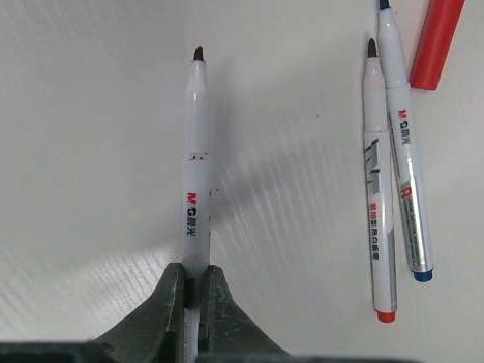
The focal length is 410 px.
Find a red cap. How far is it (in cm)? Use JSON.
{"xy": [450, 12], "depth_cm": 15.4}
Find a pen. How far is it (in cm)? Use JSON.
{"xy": [376, 133], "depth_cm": 16.8}
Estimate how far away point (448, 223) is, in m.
0.203
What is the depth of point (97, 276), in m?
0.164
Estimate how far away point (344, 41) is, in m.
0.155
